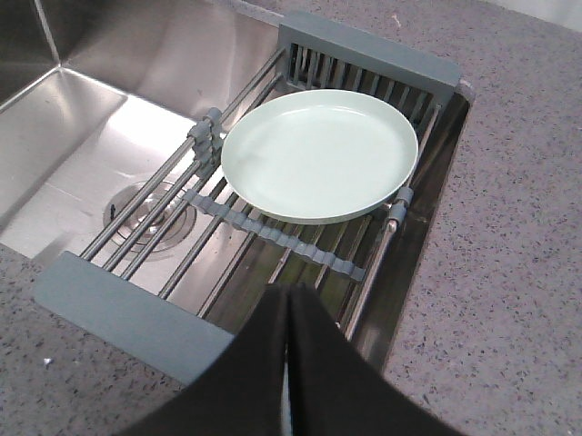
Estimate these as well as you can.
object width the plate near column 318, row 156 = 6.7 inches
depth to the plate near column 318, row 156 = 17.0 inches
